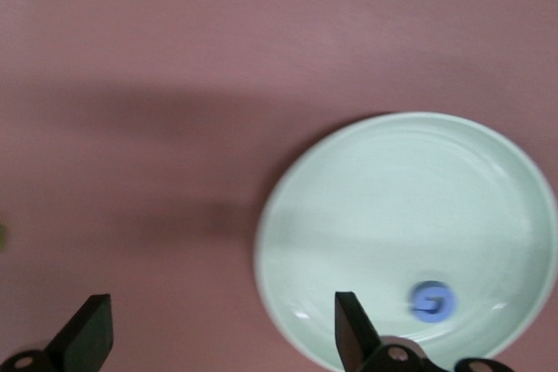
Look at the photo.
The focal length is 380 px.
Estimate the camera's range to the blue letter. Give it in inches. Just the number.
10.8
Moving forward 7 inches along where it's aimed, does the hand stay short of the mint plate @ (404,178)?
no
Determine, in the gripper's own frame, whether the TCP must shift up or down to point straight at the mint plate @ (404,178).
up
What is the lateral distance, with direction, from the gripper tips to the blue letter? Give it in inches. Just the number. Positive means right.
5.7
